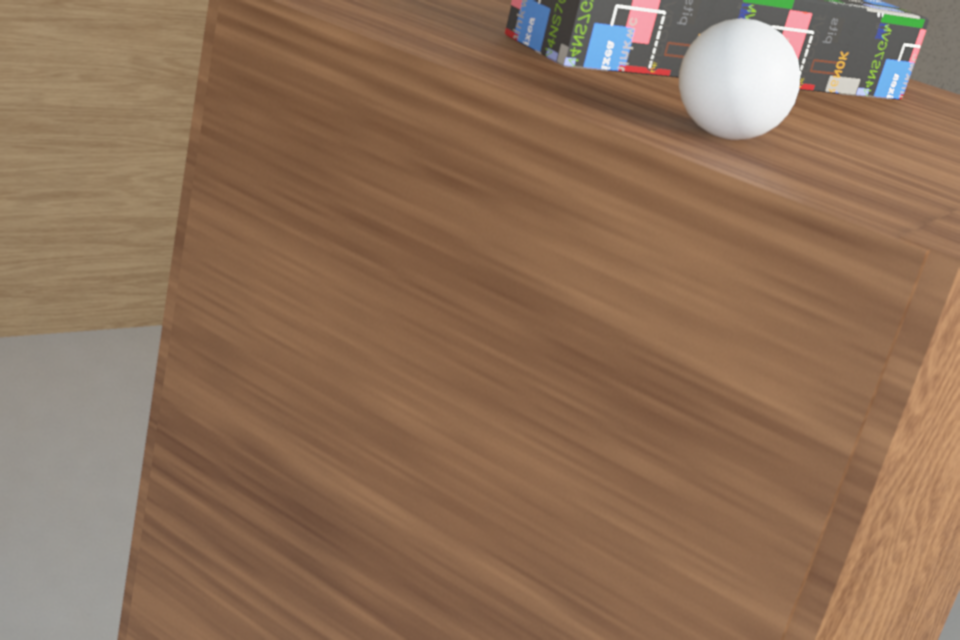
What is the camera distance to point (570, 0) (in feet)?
1.584

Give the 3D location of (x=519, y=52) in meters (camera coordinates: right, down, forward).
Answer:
(0.015, -0.100, 0.494)

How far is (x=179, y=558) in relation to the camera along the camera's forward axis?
22.51 inches

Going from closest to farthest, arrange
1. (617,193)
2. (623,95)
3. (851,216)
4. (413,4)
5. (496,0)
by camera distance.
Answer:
(851,216), (617,193), (623,95), (413,4), (496,0)

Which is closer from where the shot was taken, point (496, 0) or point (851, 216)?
point (851, 216)

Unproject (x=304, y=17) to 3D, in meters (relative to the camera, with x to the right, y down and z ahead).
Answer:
(-0.062, -0.108, 0.473)

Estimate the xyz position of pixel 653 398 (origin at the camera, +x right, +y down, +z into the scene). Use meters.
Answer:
(0.055, 0.025, 0.422)

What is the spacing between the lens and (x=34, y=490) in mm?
2661

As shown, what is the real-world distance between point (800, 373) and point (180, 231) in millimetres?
265

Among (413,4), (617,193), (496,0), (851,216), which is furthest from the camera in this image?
(496,0)

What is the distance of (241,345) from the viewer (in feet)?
1.719

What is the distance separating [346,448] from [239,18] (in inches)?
6.49

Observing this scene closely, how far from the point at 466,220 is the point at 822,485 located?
0.478 feet

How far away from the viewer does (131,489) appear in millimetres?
2742

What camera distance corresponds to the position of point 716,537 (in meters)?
0.418

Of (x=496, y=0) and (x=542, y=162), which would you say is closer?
(x=542, y=162)

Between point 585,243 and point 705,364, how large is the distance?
0.179 feet

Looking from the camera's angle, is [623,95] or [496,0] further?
[496,0]

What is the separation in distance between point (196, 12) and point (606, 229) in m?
2.910

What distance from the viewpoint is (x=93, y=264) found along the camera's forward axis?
129.24 inches

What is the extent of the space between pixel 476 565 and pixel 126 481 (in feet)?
7.926

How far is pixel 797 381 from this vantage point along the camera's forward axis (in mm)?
392

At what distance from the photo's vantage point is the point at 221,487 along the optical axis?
54.7cm
